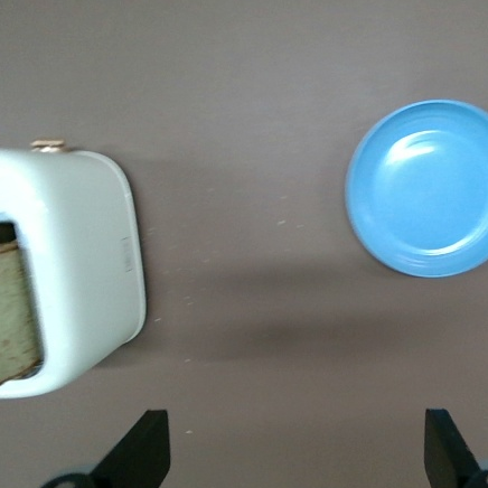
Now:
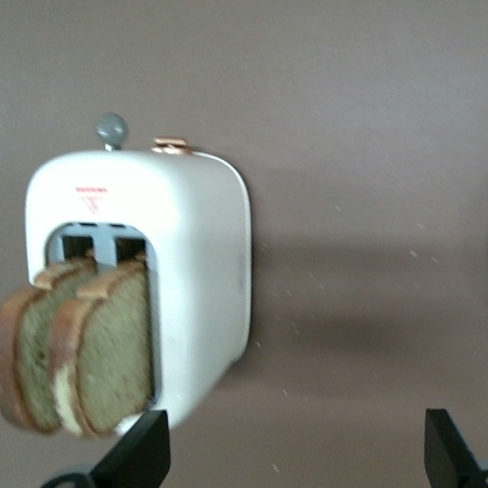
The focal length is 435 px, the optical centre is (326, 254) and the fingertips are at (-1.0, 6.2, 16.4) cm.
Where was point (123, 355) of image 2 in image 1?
[2, 322]
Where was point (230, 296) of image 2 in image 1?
[113, 273]
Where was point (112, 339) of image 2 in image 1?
out of view
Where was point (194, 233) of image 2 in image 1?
[64, 219]
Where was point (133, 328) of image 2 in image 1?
[11, 298]
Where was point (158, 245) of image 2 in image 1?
[27, 228]
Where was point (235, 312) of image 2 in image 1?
[123, 288]
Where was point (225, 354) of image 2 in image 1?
[114, 324]
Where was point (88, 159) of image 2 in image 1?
out of view
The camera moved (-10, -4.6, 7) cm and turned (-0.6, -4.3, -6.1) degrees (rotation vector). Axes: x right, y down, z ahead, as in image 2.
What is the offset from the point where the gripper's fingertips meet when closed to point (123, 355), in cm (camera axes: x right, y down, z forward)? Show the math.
Same point in image 1: (2, 322)
Lens distortion: small
Without the rotation = (2, 322) rotated by (0.6, 4.3, 6.1) degrees = (46, 283)
Shift in x = 46 - 123 = -77 px
Pixels from centre = 46 - 326 = -280 px
Depth = (focal length × move right - pixels from centre × move ahead) / shift = (435 × (-10) - (-280) × 7) / (-77) = (-4350 - (-1960)) / (-77) = -2390 / (-77) = 31.0 cm
Right of the camera = (x - centre x) × depth / focal length = (123 - 326) × 31.0 / 435 = -14.5 cm
Down from the camera = (y - centre y) × depth / focal length = (355 - 254) × 31.0 / 435 = 7.2 cm
Offset = (right, down, depth) - fingertips = (-14.5, 7.2, 31.0) - (-1.0, 6.2, 16.4) = (-13.5, 1.0, 14.6) cm
If I closed now, would that point be between the fingertips? no
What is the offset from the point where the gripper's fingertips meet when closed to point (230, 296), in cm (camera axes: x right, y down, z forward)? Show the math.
Same point in image 1: (113, 273)
Lens distortion: small
Without the rotation = (113, 273) rotated by (0.6, 4.3, 6.1) degrees = (152, 248)
Shift in x = 152 - 230 = -78 px
Pixels from centre = 152 - 326 = -174 px
Depth = (focal length × move right - pixels from centre × move ahead) / shift = (435 × (-10) - (-174) × 7) / (-78) = (-4350 - (-1218)) / (-78) = -3132 / (-78) = 40.2 cm
Right of the camera = (x - centre x) × depth / focal length = (230 - 326) × 40.2 / 435 = -8.9 cm
Down from the camera = (y - centre y) × depth / focal length = (296 - 254) × 40.2 / 435 = 3.9 cm
Offset = (right, down, depth) - fingertips = (-8.9, 3.9, 40.2) - (-1.0, 6.2, 16.4) = (-7.9, -2.3, 23.8) cm
If I closed now, would that point be between the fingertips? no
